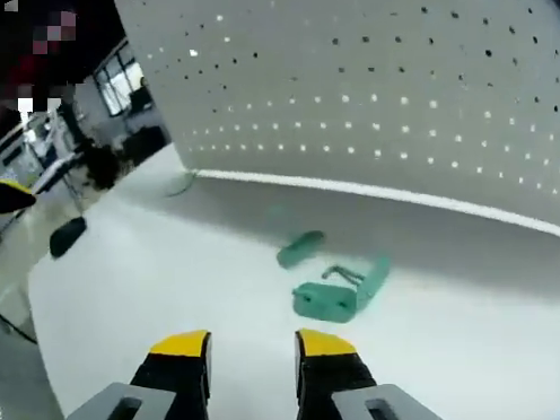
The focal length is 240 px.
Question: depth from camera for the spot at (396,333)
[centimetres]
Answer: The camera is separated from the spot at (396,333) by 12.9 cm.

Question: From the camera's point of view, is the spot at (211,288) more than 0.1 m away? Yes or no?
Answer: Yes

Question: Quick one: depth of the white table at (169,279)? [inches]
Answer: Measured from the camera, the white table at (169,279) is 8.2 in away.

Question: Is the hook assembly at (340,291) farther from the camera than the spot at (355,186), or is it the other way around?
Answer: Of the hook assembly at (340,291) and the spot at (355,186), the camera is farther from the spot at (355,186).

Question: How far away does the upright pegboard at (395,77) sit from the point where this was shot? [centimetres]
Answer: The z-distance from the camera to the upright pegboard at (395,77) is 15.2 cm.

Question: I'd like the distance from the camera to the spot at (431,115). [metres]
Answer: In camera coordinates, the spot at (431,115) has a depth of 0.156 m.

